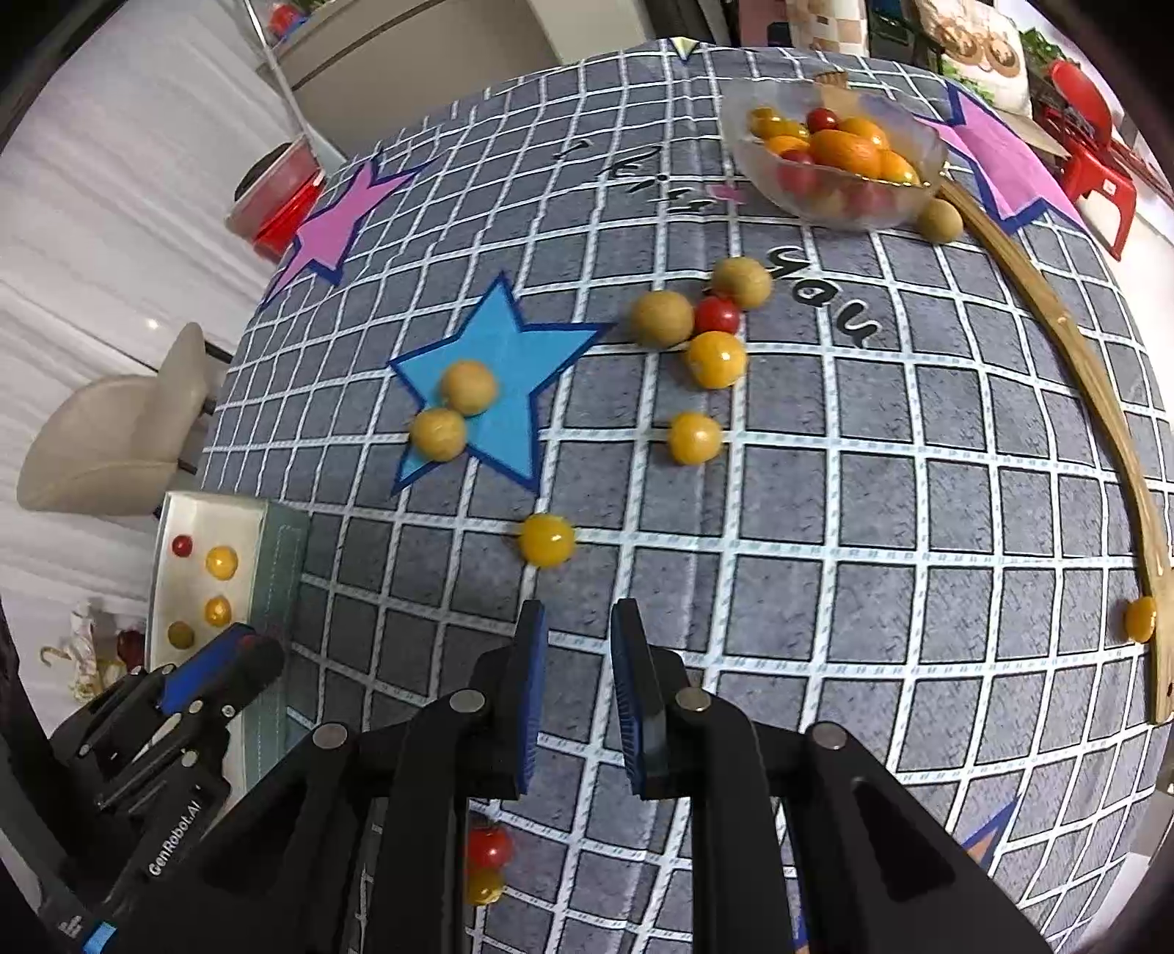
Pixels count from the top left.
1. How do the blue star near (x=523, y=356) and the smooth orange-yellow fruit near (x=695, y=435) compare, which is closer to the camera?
the smooth orange-yellow fruit
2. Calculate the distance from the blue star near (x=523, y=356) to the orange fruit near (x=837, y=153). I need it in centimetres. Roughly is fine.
19 cm
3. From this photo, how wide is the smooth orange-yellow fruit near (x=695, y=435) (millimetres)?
20 mm
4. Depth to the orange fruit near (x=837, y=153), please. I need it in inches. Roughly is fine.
5 in
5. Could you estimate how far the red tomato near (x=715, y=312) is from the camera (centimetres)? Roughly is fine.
17 cm
